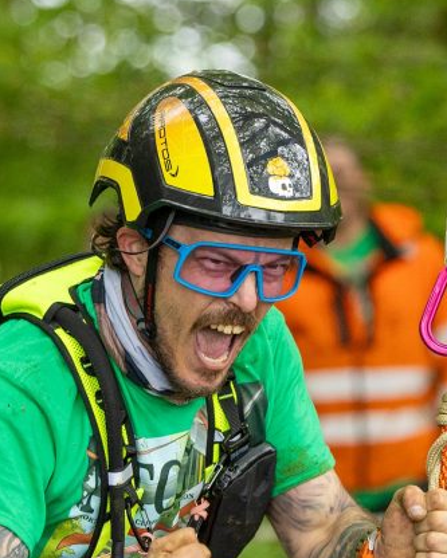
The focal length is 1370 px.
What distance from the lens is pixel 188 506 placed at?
295 centimetres

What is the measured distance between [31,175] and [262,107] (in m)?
5.68

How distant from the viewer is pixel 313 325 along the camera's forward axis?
588 centimetres

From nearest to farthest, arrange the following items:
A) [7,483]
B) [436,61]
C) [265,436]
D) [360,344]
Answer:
[7,483] < [265,436] < [360,344] < [436,61]

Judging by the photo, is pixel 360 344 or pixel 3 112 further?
pixel 3 112

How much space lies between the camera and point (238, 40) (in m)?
8.93

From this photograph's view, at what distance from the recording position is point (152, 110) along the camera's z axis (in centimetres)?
291

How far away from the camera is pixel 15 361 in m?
2.65

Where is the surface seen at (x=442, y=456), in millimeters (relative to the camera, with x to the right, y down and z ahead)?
(442, 359, 2829)

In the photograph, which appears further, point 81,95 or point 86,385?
point 81,95

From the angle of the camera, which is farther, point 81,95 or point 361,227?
point 81,95

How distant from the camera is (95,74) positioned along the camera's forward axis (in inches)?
332

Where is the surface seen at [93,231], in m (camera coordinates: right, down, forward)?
(-0.30, -0.11, 3.13)

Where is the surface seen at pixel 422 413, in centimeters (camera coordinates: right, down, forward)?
(86, 58, 605)

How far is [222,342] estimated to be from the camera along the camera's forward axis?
9.25 ft

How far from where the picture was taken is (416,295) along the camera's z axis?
233 inches

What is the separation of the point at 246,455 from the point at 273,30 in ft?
20.3

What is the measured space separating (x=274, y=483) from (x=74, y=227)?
5.38m

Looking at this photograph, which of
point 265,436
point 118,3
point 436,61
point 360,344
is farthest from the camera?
point 118,3

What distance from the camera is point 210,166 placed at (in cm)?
273

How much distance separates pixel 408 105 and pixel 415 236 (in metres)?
1.54

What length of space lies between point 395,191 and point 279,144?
4.80 metres

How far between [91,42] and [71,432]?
6484 mm
